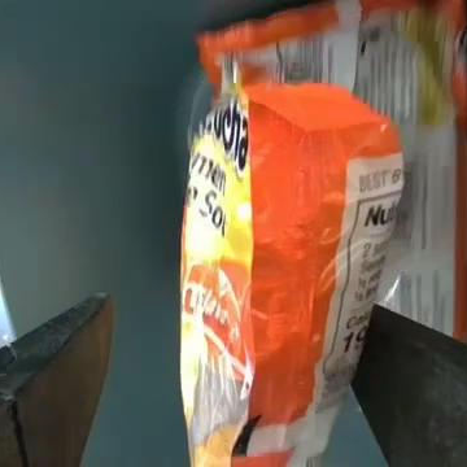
The gap from the gripper tips to the orange-red noodle packet located at x=300, y=260 is around 4 centimetres.
